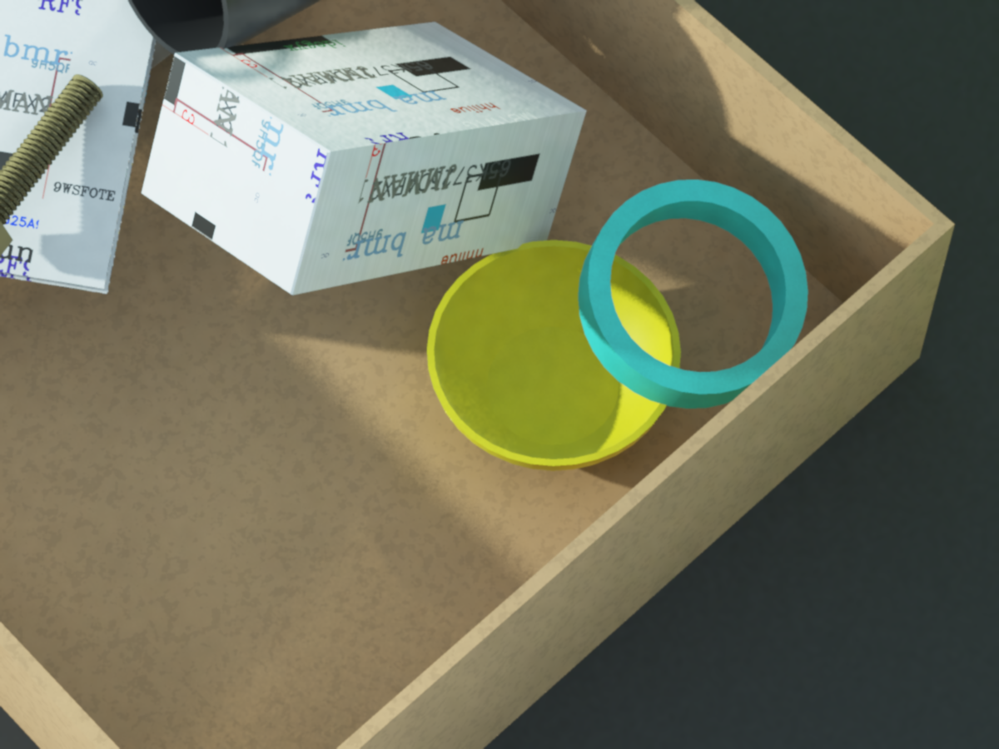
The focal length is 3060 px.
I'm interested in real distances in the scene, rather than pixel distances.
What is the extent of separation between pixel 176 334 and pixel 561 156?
19.0 cm

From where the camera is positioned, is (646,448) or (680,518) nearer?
(680,518)

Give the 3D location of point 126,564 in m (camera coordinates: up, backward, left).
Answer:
(-0.081, -1.312, 0.160)

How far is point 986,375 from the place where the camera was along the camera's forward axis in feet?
4.445

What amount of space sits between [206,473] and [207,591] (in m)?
0.056

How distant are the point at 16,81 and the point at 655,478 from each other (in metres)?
0.338

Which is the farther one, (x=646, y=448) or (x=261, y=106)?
(x=646, y=448)

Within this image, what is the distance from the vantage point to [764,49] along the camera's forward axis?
143.2 cm

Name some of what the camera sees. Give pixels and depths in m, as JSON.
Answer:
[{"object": "bowl", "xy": [543, 358], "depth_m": 1.351}]

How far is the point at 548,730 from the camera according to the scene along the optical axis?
128.1 centimetres

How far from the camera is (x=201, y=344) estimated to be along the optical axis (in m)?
1.359

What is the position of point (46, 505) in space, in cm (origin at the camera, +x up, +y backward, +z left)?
(-5.7, -132.4, 19.6)

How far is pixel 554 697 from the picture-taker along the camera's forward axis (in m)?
1.287

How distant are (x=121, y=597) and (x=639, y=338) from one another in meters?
0.252

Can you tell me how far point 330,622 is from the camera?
4.264ft

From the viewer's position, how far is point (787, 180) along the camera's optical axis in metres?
1.330

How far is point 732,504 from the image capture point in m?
1.299
